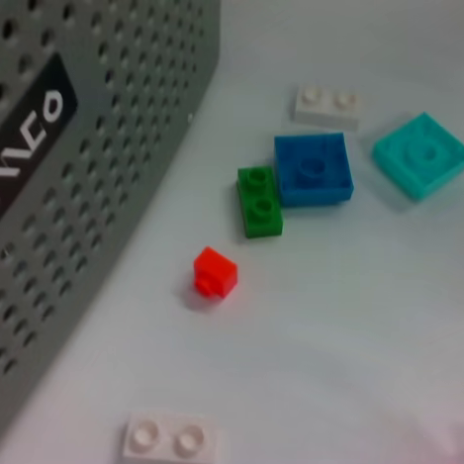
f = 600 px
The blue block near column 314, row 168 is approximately 3.2 centimeters in width.
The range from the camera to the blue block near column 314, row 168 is 27.1 centimeters.
